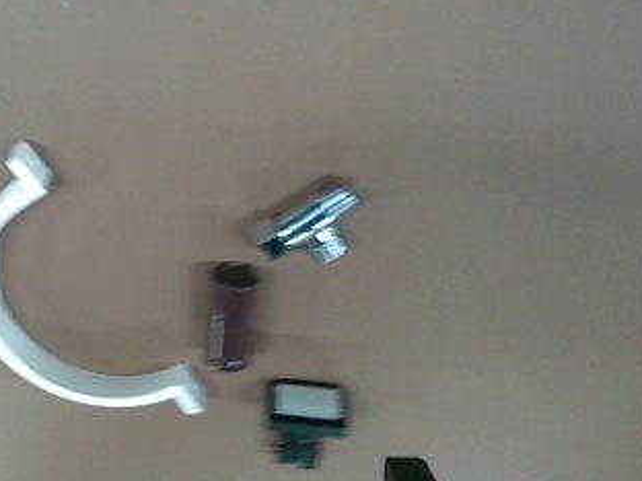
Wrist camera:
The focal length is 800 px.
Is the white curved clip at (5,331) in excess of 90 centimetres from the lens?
nope

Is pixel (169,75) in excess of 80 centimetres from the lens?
nope

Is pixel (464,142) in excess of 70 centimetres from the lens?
nope

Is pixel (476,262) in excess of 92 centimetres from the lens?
nope

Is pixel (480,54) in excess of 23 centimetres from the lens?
yep

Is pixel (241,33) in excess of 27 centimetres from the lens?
yep

